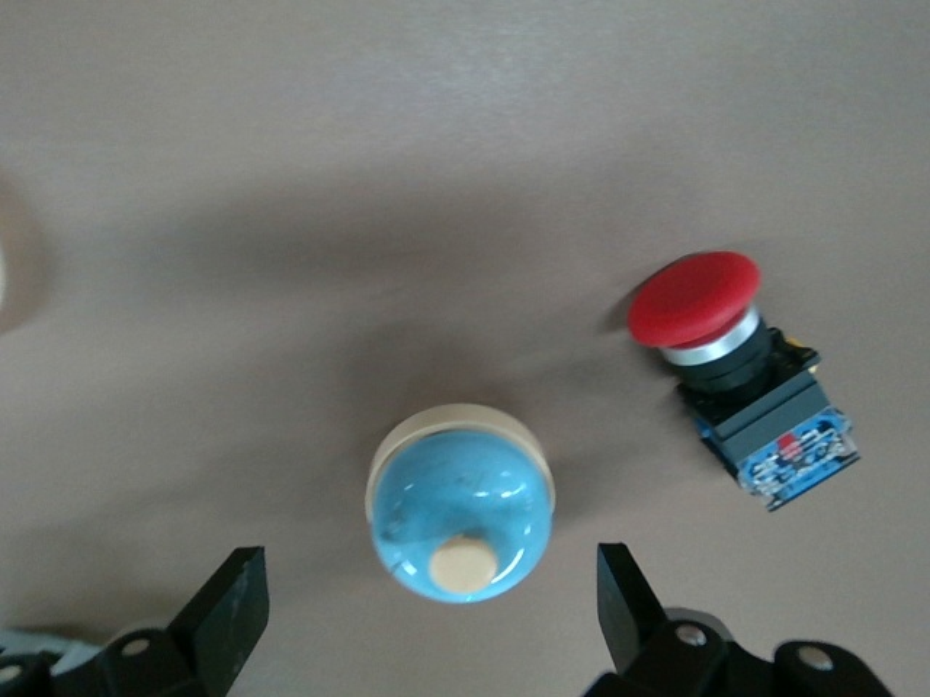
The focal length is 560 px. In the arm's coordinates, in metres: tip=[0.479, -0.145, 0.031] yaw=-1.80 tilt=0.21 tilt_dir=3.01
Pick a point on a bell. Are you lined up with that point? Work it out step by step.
Bell: at (459, 500)
Spot straight below the gripper: (431, 555)
Offset right in the picture: about 0.008 m
Offset up in the picture: about 0.014 m
Picture right, in the arm's axes = (cos(yaw), sin(yaw)) = (cos(-1.80), sin(-1.80)) = (-0.227, -0.974)
Picture up, in the arm's axes = (-sin(yaw), cos(yaw)) = (0.974, -0.227)
Move = offset right * picture right + offset up * picture up = 0.008 * (-0.227, -0.974) + 0.014 * (0.974, -0.227) = (0.012, -0.011) m
Target = tip + move = (0.479, -0.145) + (0.012, -0.011) = (0.491, -0.156) m
Distance to move = sqrt(0.012^2 + (-0.011)^2) = 0.016 m
Lined up (within 0.02 m)? 0.016 < 0.02, so yes
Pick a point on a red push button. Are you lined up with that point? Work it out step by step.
Red push button: at (727, 369)
Spot straight below the gripper: (431, 555)
Offset right in the picture: about 0.082 m
Offset up in the picture: about 0.054 m
Picture right, in the arm's axes = (cos(yaw), sin(yaw)) = (cos(-1.80), sin(-1.80)) = (-0.227, -0.974)
Picture up, in the arm's axes = (-sin(yaw), cos(yaw)) = (0.974, -0.227)
Move = offset right * picture right + offset up * picture up = 0.082 * (-0.227, -0.974) + 0.054 * (0.974, -0.227) = (0.034, -0.092) m
Target = tip + move = (0.479, -0.145) + (0.034, -0.092) = (0.513, -0.237) m
Distance to move = sqrt(0.034^2 + (-0.092)^2) = 0.098 m
Lined up (within 0.02 m)? 0.098 >= 0.02, so no
